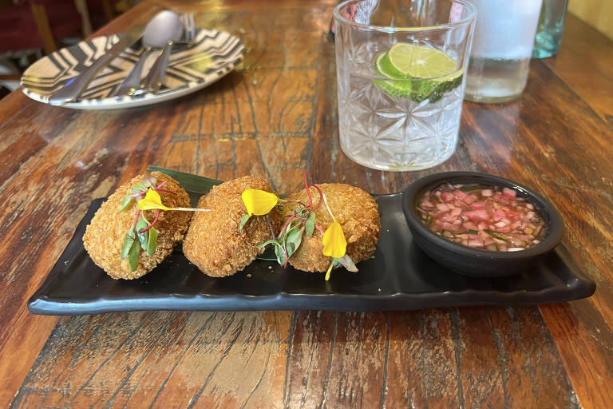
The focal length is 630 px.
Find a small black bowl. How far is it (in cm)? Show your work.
Pixel: (476, 255)
Edges: (404, 212), (555, 245)
Apparent size = sqrt((555 - 404)^2 + (245 - 212)^2) = 155 px
Real size: about 7.6 cm
Depth = focal length * real size / apparent size = 630 * 7.6 / 155 = 30.9 cm
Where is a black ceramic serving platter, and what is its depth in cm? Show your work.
Pixel: (299, 287)
Edges: (36, 291), (587, 279)
Apparent size = sqrt((587 - 36)^2 + (291 - 279)^2) = 551 px
Real size: about 27.8 cm
Depth = focal length * real size / apparent size = 630 * 27.8 / 551 = 31.8 cm
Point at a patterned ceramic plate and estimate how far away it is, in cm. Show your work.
Pixel: (98, 91)
Edges: (21, 83), (242, 57)
Apparent size = sqrt((242 - 21)^2 + (83 - 57)^2) = 223 px
Real size: about 20.6 cm
Depth = focal length * real size / apparent size = 630 * 20.6 / 223 = 58.2 cm
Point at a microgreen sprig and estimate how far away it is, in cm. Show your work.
Pixel: (141, 223)
Edges: (130, 270), (156, 179)
Apparent size = sqrt((156 - 130)^2 + (270 - 179)^2) = 95 px
Real size: about 4.8 cm
Depth = focal length * real size / apparent size = 630 * 4.8 / 95 = 31.8 cm
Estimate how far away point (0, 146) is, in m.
0.487
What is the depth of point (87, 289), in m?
0.324
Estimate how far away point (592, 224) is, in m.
0.370
